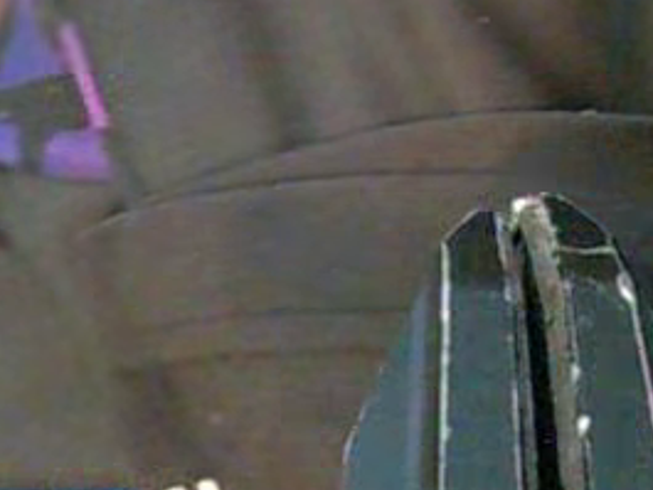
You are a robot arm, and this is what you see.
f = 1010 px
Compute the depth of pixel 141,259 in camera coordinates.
Roughly 14.2 cm.
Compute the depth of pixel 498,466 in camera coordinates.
Roughly 6.9 cm.
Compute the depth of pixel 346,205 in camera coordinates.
Roughly 12.7 cm.
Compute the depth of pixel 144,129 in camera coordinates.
Roughly 15.0 cm.
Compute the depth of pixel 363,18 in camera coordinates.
Roughly 13.5 cm.
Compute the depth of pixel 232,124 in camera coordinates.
Roughly 14.1 cm.
